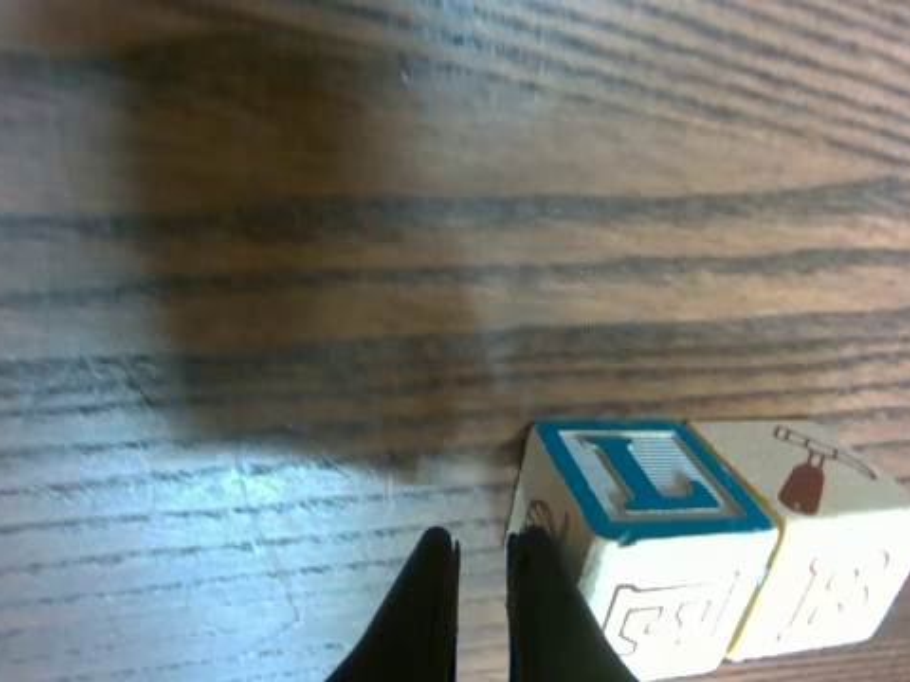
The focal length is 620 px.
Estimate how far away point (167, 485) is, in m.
0.10
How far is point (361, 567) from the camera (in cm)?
11.2
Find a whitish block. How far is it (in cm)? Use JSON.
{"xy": [666, 533], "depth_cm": 8.6}
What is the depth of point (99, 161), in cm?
7.4
